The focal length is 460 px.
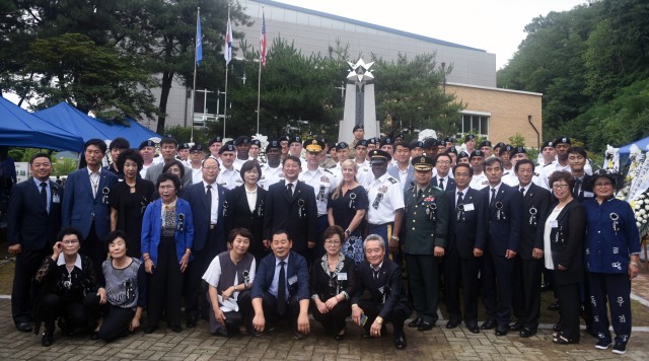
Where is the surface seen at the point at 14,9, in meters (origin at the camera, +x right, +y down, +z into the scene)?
(-12.75, -7.03, 18.98)

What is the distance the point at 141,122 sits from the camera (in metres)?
26.1

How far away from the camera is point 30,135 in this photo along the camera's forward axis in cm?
773

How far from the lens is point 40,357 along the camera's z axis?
4172 millimetres

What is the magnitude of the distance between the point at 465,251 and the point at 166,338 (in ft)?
10.9

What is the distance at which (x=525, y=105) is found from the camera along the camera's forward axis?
3622cm

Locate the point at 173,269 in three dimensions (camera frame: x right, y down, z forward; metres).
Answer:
(-1.65, 0.97, 5.07)

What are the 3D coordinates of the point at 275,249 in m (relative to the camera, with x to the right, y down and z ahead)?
(-0.51, 0.73, 4.82)

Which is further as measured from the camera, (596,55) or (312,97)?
(596,55)

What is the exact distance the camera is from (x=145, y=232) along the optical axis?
501 cm

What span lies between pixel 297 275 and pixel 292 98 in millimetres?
14184

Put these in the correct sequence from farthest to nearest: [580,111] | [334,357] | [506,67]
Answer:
[506,67] → [580,111] → [334,357]

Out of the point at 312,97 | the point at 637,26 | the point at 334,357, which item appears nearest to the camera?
the point at 334,357

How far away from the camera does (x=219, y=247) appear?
5586mm

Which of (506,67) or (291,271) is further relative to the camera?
(506,67)

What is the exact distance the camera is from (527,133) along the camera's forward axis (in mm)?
36188

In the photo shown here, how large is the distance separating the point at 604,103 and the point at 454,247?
113 ft

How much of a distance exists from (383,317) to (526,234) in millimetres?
1812

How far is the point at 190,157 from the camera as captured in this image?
282 inches

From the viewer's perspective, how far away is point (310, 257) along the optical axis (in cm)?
565

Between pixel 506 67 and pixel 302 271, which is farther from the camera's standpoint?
pixel 506 67

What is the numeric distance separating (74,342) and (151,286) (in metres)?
0.87

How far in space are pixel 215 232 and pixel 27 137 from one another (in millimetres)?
4410
